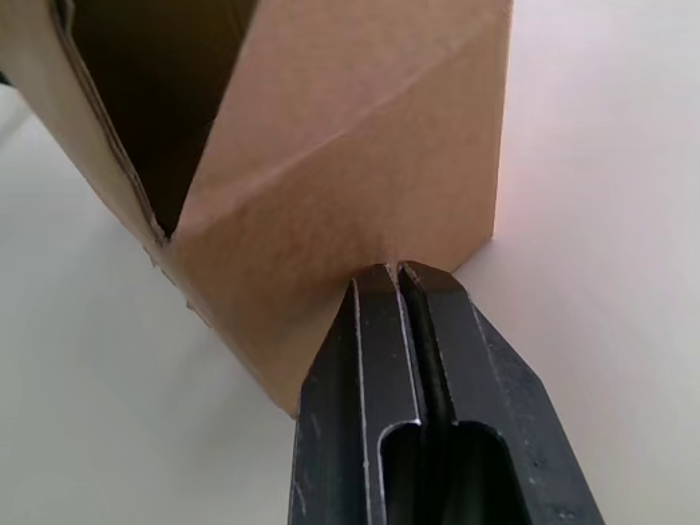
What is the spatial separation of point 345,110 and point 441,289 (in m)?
0.03

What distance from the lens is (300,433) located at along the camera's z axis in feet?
0.20

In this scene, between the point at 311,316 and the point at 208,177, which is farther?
the point at 311,316

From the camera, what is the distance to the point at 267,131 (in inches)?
2.75

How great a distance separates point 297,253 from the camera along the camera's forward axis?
81 millimetres

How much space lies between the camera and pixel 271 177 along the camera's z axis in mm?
70

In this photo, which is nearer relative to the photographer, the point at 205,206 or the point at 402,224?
the point at 205,206

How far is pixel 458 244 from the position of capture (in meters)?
0.12

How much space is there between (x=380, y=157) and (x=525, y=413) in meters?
0.04

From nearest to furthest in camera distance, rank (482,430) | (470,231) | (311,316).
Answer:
(482,430) < (311,316) < (470,231)

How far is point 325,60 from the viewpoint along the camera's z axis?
7.2cm

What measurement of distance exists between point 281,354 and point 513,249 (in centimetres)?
6.6

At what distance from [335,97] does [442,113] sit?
2.2cm

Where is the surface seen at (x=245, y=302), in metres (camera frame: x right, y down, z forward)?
(-0.016, 0.006, 0.079)

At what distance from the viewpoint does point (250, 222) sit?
7.1 cm

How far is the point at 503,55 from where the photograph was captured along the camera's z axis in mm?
89

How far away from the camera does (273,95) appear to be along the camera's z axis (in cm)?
7.0

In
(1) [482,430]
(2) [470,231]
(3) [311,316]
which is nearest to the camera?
(1) [482,430]

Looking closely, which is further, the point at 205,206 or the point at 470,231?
the point at 470,231

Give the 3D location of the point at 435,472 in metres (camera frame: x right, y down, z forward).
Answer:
(0.010, 0.025, 0.063)

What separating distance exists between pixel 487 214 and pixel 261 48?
7.3cm

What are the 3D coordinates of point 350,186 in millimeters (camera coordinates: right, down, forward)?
(0, -12, 81)
